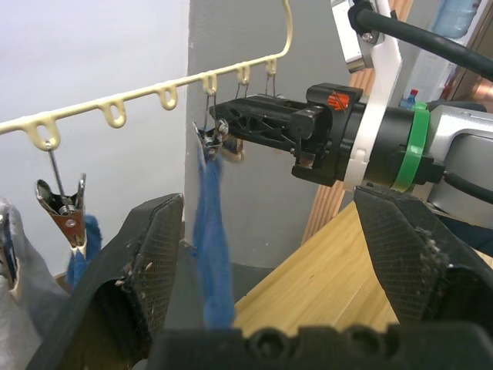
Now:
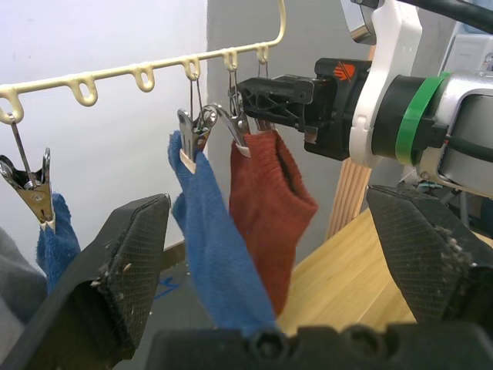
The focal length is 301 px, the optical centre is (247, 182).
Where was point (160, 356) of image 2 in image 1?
on the gripper
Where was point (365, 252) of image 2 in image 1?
[343, 251]
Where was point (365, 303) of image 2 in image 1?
[344, 300]
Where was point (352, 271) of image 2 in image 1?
[332, 270]
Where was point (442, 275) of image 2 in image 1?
on the gripper
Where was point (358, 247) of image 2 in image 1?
[338, 246]
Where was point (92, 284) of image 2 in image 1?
on the gripper
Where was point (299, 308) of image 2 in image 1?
[284, 306]
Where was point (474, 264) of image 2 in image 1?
on the gripper
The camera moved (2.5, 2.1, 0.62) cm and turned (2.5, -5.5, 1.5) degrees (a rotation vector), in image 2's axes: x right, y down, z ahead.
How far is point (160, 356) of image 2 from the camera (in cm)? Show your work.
Match in image 1: it moves with the camera, so can't triangulate
Depth by eye ≈ 5.2 cm
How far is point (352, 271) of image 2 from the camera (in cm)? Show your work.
Match in image 1: (332, 270)
Lens distortion: small
Without the rotation = (332, 270) rotated by (-2.5, 5.5, -1.5) degrees = (368, 285)
Shift in x = 368 − 352 = 16 px
Pixels from centre = 368 − 247 = 121 px
Depth = (focal length × move right − pixels from centre × move ahead) / shift = (301 × 2.5 − 121 × 0.62) / 16 = (752.5 − 75.02) / 16 = 677.48 / 16 = 42.3 cm
